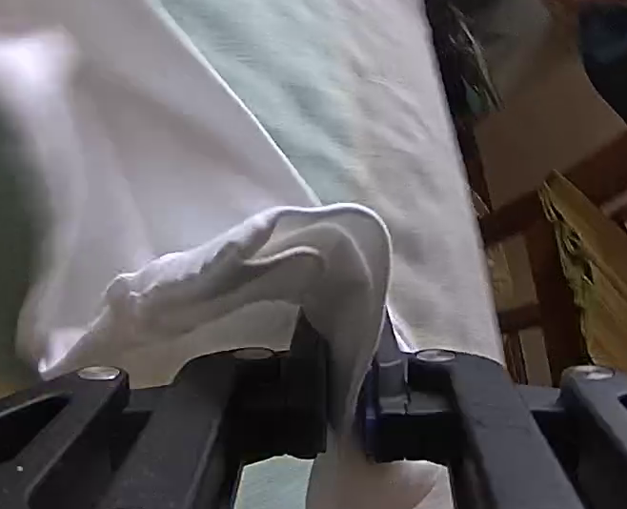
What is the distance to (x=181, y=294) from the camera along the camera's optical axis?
11.4 centimetres

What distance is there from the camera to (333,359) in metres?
0.108

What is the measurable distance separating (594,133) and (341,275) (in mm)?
1520

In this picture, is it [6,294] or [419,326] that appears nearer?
[6,294]

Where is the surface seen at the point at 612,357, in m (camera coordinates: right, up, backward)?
(0.331, -0.123, -0.743)

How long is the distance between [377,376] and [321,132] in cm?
21.8

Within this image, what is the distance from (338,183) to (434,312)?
0.241 feet

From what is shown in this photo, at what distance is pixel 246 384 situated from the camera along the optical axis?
95 mm

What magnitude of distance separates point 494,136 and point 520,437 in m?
1.716

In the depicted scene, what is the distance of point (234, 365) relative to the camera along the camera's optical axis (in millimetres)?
95

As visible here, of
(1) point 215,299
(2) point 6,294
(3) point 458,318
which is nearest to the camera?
(1) point 215,299

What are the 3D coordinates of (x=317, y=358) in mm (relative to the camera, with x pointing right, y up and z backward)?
(1, -15, -104)

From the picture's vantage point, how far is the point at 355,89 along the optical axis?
35.1cm

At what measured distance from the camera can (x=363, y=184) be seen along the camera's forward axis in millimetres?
314

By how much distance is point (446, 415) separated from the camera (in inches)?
3.54

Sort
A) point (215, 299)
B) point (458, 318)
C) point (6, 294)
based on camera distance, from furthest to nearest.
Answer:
point (458, 318)
point (6, 294)
point (215, 299)

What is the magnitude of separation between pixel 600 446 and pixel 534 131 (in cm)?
164.5

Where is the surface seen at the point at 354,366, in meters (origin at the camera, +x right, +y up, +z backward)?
(0.006, -0.017, -0.106)

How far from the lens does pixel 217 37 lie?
0.279 metres

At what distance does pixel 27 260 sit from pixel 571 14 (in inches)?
69.79

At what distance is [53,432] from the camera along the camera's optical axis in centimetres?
7.6
